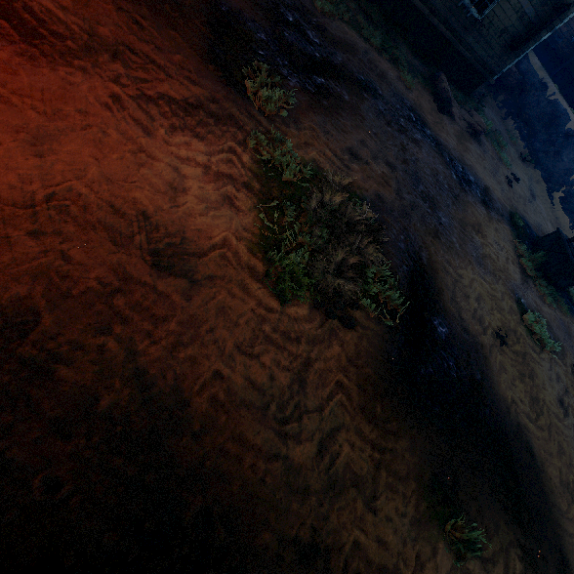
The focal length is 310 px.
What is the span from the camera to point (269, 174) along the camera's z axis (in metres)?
4.15

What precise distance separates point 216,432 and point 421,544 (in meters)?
2.57

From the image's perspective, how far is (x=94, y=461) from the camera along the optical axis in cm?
207

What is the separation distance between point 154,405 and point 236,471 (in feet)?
2.81

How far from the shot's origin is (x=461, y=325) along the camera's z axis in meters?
5.58

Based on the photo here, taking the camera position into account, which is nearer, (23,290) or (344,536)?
(23,290)

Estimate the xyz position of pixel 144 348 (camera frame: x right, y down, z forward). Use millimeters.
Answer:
(-1138, 487, 2500)

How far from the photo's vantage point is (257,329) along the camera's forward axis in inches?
125

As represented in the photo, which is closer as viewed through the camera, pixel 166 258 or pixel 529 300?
pixel 166 258

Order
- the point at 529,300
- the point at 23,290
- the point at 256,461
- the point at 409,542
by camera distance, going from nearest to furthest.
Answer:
1. the point at 23,290
2. the point at 256,461
3. the point at 409,542
4. the point at 529,300

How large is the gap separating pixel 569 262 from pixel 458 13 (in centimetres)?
942

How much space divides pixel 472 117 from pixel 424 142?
17.9 ft

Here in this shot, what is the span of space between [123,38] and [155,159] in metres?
1.70

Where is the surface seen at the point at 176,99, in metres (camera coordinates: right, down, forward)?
(-1.34, -2.26, 3.72)

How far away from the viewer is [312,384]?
3296 mm

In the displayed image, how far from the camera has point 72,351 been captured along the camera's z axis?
7.29ft

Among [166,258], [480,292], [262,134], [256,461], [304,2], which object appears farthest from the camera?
[304,2]

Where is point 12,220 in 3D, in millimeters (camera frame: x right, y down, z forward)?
(-2040, -497, 2302)

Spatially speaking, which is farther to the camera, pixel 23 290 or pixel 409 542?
pixel 409 542

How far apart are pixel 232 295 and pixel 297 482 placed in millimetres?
1813

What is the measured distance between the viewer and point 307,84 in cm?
582

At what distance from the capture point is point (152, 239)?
2.88 meters

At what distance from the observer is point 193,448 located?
2439mm
